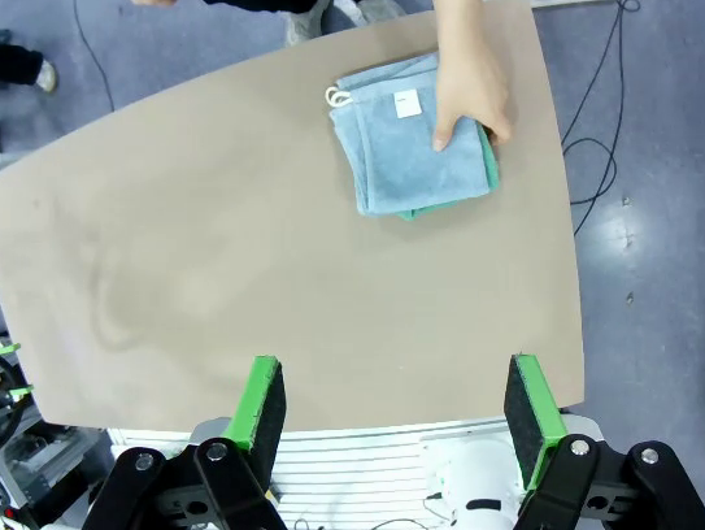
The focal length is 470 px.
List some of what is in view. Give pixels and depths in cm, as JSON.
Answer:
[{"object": "pale blue towel", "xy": [394, 159], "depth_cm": 60.6}, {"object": "green towel", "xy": [488, 170], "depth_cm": 57.8}]

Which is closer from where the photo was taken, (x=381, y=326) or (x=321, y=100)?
(x=321, y=100)

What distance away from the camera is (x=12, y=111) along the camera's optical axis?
1.85 metres

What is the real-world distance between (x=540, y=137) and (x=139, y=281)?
2.257 ft

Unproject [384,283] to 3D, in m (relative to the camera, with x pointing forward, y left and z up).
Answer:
(0.673, -0.046, -0.027)

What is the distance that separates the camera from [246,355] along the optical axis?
75.8 cm

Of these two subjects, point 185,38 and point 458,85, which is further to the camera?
point 185,38

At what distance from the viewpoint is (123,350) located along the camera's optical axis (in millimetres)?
823

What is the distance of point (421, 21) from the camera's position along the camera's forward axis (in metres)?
0.58

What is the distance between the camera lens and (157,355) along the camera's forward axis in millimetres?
805

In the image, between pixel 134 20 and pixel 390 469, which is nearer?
pixel 390 469

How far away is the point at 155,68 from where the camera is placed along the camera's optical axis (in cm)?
162.8

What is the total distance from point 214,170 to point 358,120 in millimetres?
241

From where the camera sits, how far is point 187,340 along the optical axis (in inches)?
30.69

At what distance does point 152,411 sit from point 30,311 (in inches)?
14.68

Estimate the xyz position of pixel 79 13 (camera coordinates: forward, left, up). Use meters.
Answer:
(1.648, 1.245, 1.118)

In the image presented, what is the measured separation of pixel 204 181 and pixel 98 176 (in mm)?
232

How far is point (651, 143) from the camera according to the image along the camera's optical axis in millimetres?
1305
